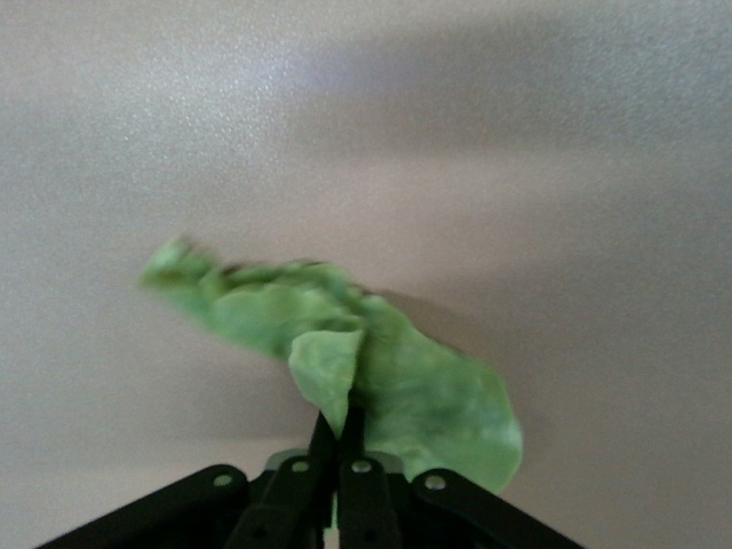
<question>The spot at pixel 200,23 — depth?</question>
<answer>12.3 cm</answer>
<question>Find the depth of the spot at pixel 47,54.</question>
<answer>12.8 cm</answer>
<question>Give me the range from the camera to the lettuce at 378,366. Don't guess: give can't see it if it isn't shown.</question>
<answer>14.9 cm</answer>
